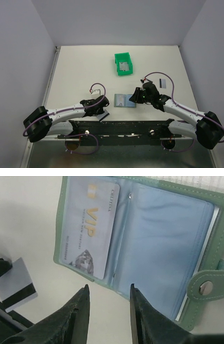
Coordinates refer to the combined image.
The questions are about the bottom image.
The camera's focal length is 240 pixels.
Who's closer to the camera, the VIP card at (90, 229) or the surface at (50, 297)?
VIP card at (90, 229)
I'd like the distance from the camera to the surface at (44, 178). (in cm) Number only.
25.4
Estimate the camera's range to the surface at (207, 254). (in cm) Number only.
16.5
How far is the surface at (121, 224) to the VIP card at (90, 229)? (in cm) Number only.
3.4
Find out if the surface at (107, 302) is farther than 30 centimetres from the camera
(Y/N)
N
